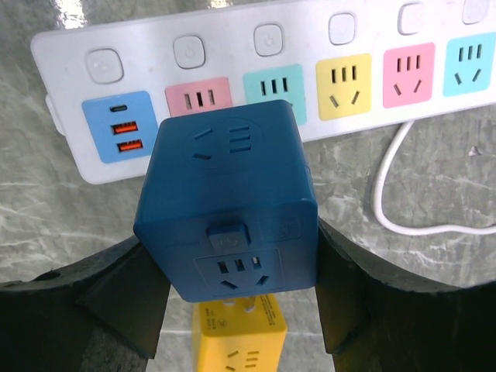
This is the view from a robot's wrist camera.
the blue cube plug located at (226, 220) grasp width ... 2.2 inches
